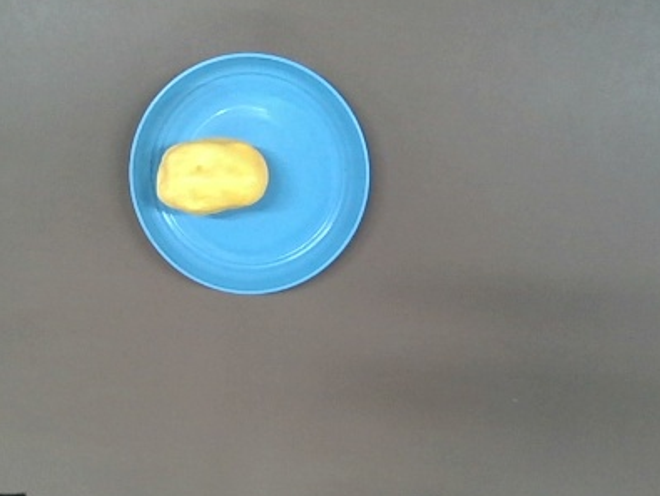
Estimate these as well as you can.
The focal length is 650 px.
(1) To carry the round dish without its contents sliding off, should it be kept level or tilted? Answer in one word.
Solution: Level
(2) What distance separates point (4,142) from the camera in inches? Roughly is fine.
Solution: 21
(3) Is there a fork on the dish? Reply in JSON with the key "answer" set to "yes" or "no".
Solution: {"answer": "no"}
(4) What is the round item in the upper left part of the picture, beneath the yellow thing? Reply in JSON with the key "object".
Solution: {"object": "blue plate"}
(5) How much is the distance from point (12,229) to the potato at (213,177) in inches? Roughly is fine.
Solution: 8
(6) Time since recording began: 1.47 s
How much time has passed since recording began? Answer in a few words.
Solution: 1.47 seconds
